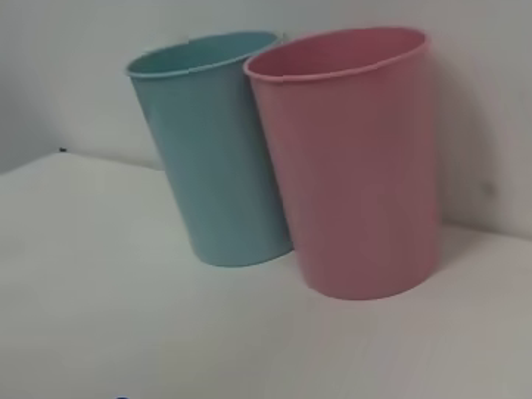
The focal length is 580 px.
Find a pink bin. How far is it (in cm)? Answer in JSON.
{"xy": [358, 170], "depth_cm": 48.9}
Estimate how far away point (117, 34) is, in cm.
82.8
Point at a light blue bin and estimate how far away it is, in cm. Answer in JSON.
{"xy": [214, 155], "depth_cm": 57.2}
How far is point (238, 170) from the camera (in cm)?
58.3
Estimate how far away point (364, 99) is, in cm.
45.4
